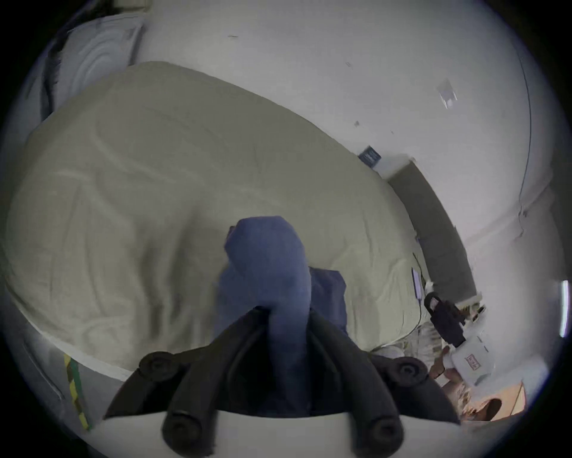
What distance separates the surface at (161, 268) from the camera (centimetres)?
It's roughly 19.1 centimetres from the lens.
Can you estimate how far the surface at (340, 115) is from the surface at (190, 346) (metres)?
~1.288 metres
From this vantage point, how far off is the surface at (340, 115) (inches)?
Roughly 36.5 inches from the viewpoint.
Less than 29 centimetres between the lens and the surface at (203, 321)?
Yes
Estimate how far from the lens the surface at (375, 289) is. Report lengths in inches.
17.6 inches.
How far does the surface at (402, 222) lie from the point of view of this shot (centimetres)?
Approximately 89.7 centimetres.
